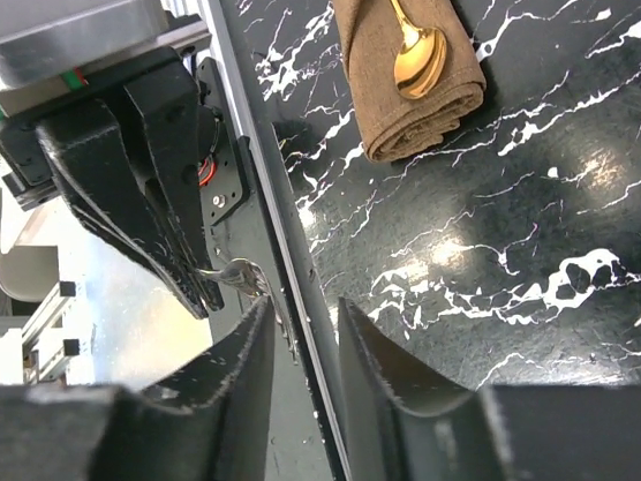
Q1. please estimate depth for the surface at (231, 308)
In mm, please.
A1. around 459mm

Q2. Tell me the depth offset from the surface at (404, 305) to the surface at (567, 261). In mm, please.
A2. around -71mm

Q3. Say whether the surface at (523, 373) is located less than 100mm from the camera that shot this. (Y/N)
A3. N

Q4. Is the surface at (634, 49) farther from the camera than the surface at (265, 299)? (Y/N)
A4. Y

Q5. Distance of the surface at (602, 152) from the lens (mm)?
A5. around 248mm

